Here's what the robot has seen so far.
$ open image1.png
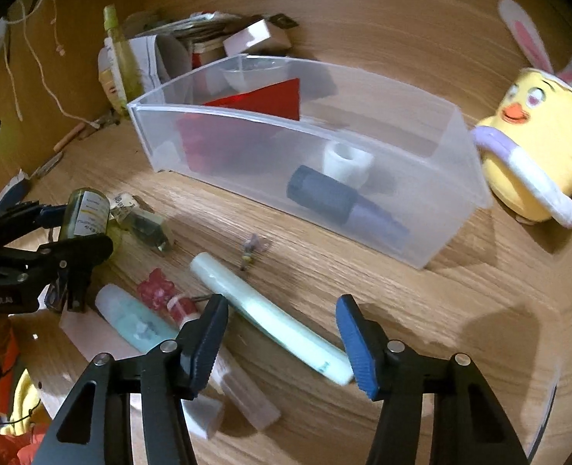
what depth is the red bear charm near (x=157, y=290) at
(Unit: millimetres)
131mm
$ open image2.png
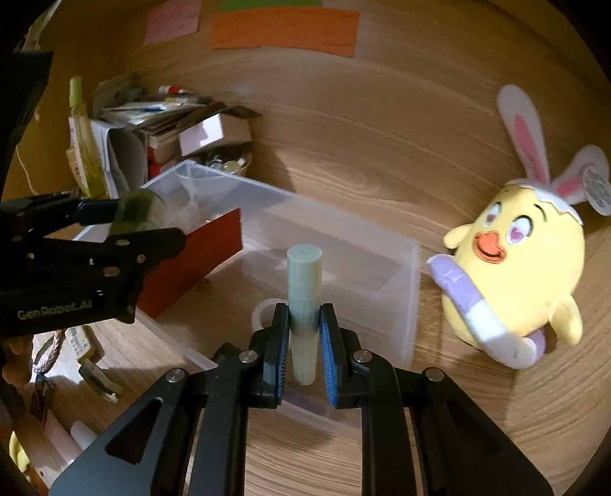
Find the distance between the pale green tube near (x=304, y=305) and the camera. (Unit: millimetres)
104mm
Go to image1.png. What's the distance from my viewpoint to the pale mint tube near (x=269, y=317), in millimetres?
113mm
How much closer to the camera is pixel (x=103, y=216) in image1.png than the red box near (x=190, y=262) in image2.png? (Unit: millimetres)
43mm
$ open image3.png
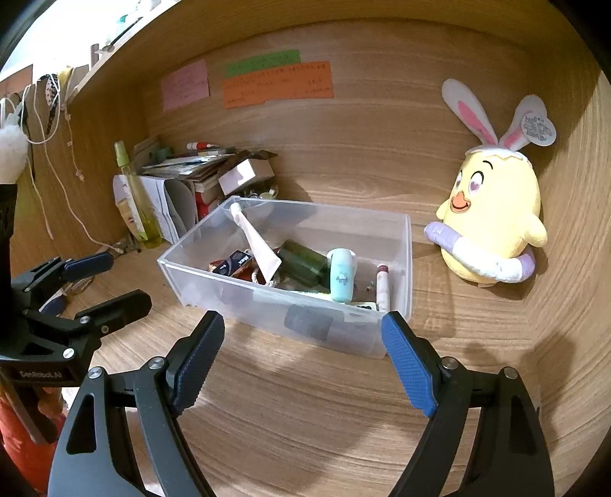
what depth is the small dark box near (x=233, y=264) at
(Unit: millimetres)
274mm
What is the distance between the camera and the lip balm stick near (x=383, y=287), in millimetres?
257mm
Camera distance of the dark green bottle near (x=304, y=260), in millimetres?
263mm
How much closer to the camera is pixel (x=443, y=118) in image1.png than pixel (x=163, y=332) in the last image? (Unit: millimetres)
63mm
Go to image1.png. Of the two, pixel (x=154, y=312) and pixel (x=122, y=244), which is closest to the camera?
pixel (x=154, y=312)
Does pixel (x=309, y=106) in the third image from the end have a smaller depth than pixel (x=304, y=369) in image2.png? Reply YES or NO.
NO
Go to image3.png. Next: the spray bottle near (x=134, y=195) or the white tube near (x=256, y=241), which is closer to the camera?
the white tube
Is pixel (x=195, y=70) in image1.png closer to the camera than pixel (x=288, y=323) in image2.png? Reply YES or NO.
NO
